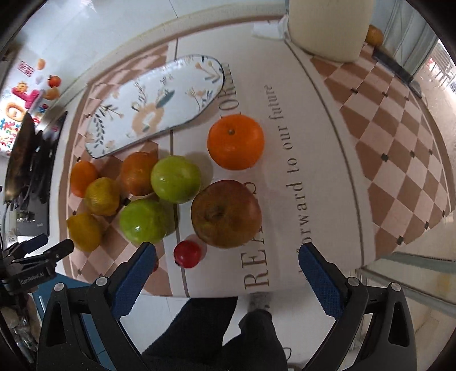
- required jaw opening for the brown pear (mm): 61
- distance from the oval floral plate near column 167, row 97 to the green fruit near column 174, row 178 (mm): 166
- deeper object, the yellow fruit near column 102, row 197 vs the brown pear: yellow fruit
- farther from viewpoint the oval floral plate vs the green fruit near column 174, row 178: oval floral plate
